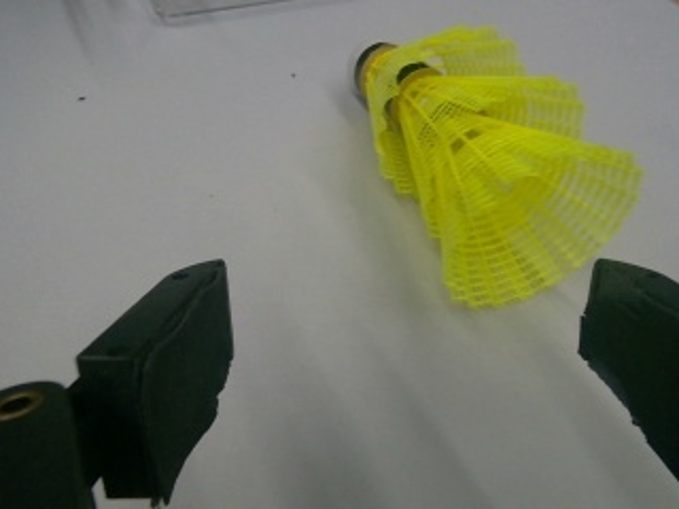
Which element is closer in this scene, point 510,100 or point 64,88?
point 510,100

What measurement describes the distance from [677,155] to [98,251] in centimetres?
25.5

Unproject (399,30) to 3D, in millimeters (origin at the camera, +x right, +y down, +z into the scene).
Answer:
(35, -128, 262)

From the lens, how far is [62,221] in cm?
16.8

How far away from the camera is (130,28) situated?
244 mm

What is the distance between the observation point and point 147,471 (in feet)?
0.215

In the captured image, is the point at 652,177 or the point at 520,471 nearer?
the point at 520,471

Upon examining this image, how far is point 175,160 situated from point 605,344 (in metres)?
0.166

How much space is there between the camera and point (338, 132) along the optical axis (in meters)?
0.206

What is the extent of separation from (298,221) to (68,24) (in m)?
0.175

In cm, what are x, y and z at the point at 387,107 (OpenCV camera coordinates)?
(1.7, -5.3, 16.5)

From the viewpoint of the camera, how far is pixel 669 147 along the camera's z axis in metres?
0.215

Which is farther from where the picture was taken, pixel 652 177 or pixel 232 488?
pixel 652 177

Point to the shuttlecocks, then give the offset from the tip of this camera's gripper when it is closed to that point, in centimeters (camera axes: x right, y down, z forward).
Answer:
[501, 160], offset (3.3, -3.5, 2.4)

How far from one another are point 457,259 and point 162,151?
0.126 m

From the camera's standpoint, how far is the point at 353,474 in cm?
12.4

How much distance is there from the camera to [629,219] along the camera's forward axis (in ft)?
0.607

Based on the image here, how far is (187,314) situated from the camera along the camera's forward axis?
76mm
